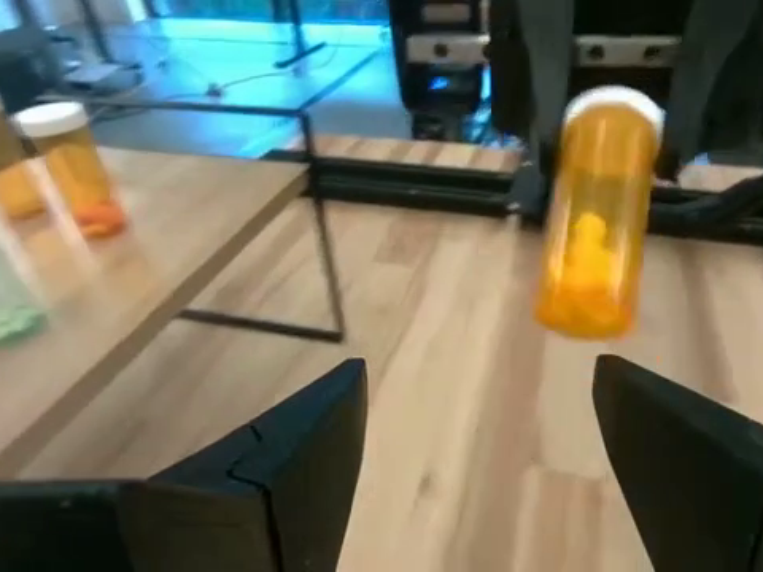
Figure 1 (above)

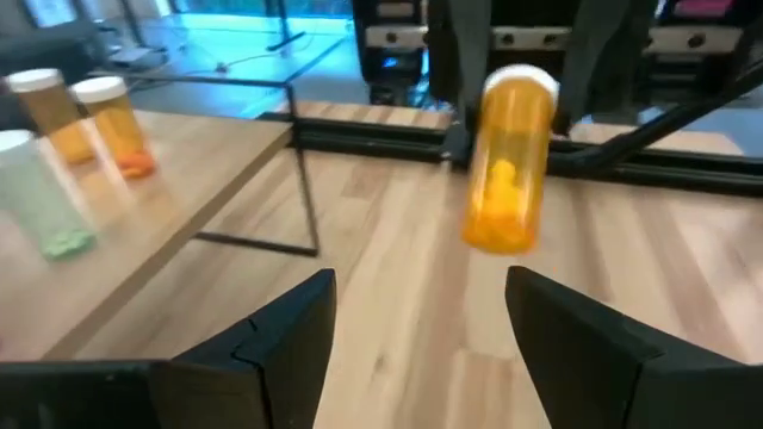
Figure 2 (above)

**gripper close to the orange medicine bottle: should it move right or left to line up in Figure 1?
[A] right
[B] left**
A

